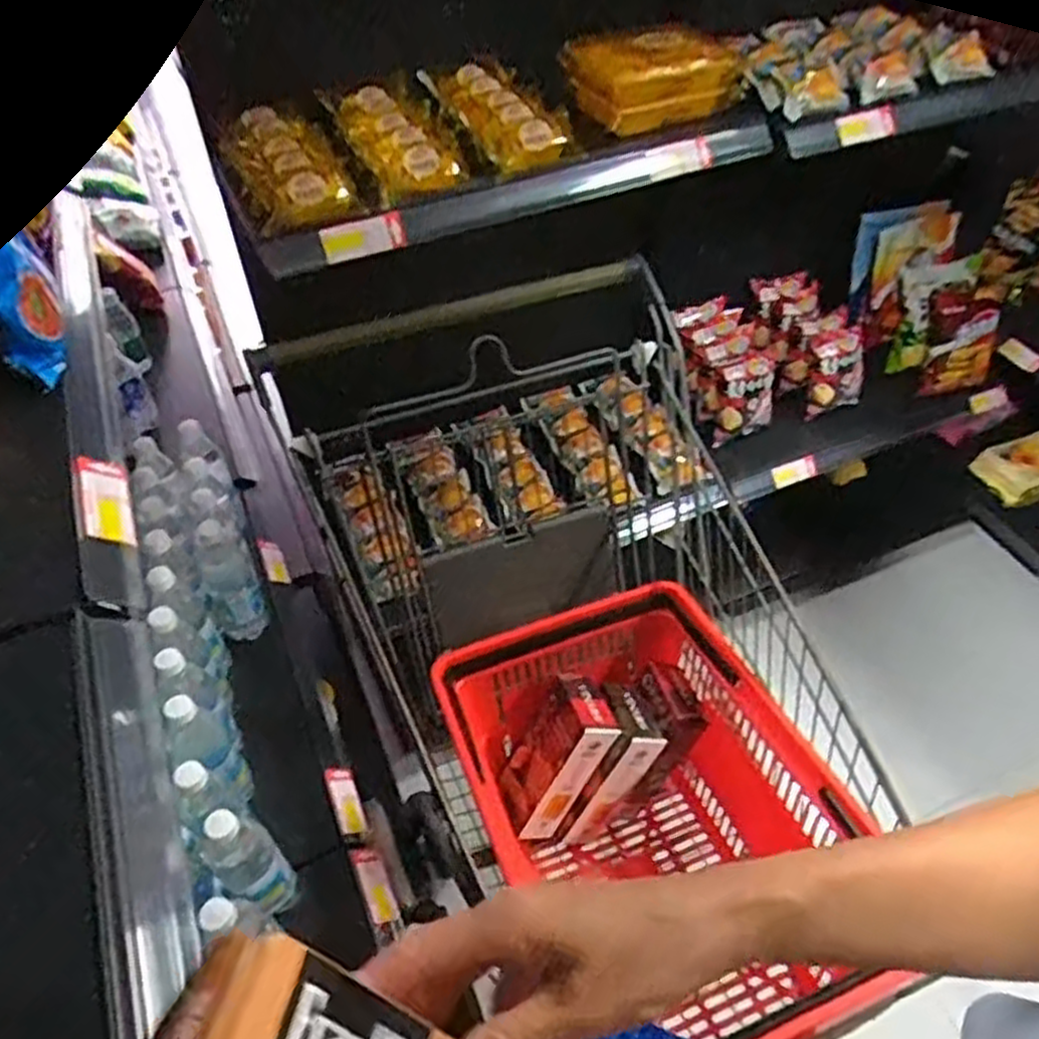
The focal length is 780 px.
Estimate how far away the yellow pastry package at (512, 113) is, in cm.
94.3
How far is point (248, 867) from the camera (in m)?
0.83
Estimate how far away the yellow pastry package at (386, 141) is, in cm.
90.9
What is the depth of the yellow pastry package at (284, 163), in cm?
87.4
